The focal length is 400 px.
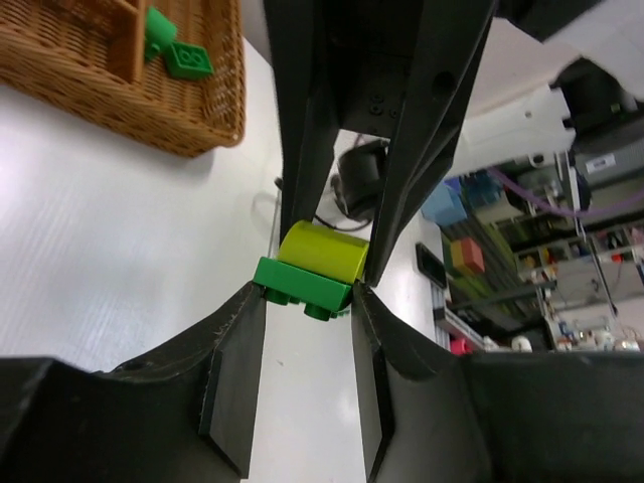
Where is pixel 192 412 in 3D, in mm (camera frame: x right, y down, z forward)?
(-21, 27, 63)

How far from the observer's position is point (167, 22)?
40.0 cm

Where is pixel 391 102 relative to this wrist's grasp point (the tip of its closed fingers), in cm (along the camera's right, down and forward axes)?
(3.7, -8.3, 3.3)

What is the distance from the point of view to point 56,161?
32.6cm

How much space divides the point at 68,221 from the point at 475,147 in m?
0.405

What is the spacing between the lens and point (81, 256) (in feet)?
1.047

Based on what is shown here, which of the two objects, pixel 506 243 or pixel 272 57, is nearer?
pixel 272 57

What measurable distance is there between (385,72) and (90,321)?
28.9 centimetres

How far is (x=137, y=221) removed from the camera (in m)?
0.370

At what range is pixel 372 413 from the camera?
78 millimetres

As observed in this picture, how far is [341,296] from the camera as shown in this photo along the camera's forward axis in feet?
0.428

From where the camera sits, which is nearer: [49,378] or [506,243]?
[49,378]

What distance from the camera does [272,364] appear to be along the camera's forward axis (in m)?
0.449

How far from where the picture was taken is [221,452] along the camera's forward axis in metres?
0.080

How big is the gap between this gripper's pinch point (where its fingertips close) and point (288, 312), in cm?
35.8

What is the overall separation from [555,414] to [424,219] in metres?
1.025

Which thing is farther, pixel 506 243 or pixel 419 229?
pixel 506 243

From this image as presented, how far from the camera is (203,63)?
1.526 ft

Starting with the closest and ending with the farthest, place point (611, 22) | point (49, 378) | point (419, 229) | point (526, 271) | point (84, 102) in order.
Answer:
point (49, 378) → point (611, 22) → point (84, 102) → point (419, 229) → point (526, 271)

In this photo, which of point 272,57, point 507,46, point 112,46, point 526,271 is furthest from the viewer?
point 526,271

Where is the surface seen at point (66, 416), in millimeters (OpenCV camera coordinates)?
(-25, 17, 38)

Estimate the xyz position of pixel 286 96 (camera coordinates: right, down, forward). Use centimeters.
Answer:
(-1.5, -5.6, 15.0)

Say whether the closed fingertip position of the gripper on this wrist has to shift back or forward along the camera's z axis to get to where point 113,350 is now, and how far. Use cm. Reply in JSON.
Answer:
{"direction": "forward", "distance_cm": 16.9}

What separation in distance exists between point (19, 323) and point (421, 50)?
1.014ft

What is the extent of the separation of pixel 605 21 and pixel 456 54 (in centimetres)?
21.2

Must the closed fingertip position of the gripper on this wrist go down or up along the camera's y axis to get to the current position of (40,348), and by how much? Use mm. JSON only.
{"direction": "down", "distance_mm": 58}

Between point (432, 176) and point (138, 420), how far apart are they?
0.525ft
